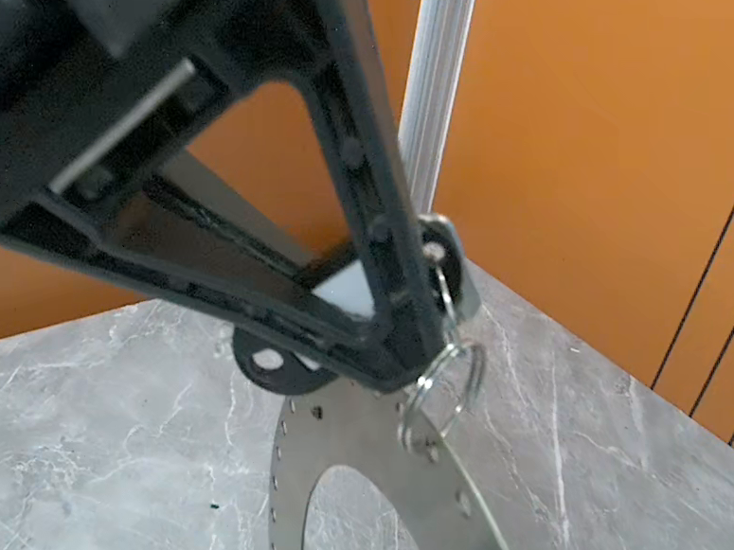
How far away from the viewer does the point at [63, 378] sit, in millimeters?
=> 541 millimeters
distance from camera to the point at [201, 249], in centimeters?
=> 11 centimeters
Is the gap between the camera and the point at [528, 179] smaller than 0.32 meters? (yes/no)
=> No
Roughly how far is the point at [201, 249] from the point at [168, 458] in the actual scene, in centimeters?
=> 43 centimeters
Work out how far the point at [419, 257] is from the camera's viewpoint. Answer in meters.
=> 0.11 meters
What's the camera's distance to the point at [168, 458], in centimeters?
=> 50 centimeters
